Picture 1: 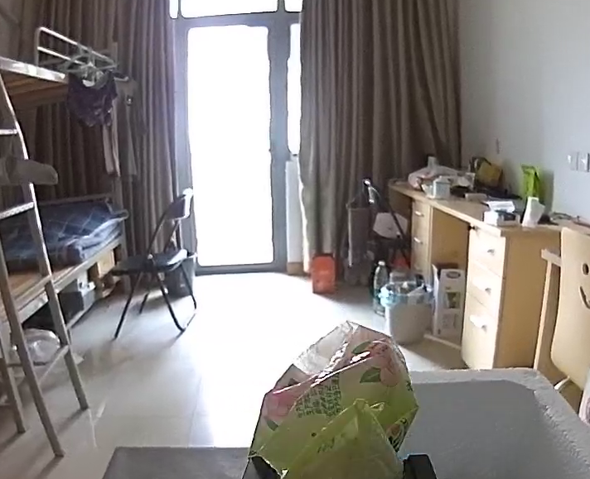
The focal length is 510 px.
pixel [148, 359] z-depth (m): 2.48
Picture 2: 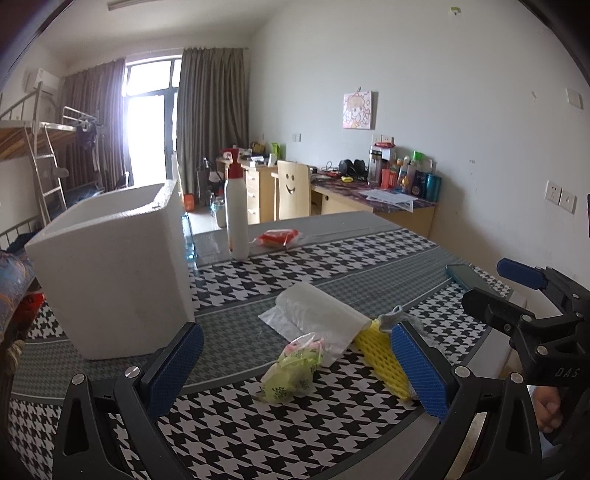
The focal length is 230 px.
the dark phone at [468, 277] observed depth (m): 0.36
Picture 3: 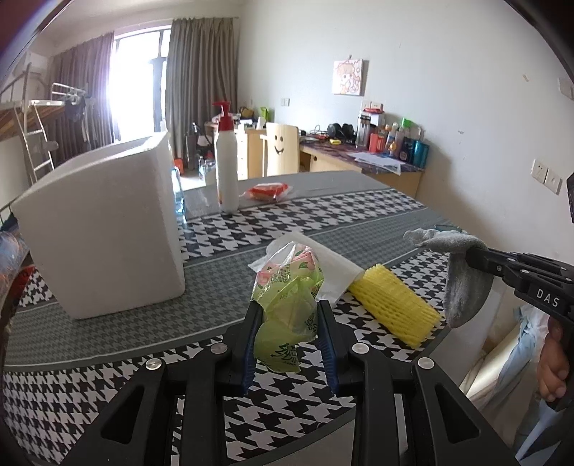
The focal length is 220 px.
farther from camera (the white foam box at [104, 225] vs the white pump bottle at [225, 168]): white pump bottle
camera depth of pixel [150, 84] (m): 2.24
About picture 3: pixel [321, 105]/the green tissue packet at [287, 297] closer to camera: green tissue packet at [287, 297]
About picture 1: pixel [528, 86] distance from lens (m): 2.61
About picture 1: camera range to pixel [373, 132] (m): 3.71
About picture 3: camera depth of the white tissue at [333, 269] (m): 0.24
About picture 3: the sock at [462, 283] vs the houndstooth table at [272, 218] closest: sock
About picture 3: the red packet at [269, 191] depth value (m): 0.42
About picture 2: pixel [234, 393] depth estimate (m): 0.18
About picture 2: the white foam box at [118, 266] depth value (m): 0.15
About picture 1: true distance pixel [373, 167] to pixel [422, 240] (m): 1.08
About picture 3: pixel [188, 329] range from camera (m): 0.19
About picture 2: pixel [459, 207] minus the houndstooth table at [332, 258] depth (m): 0.54
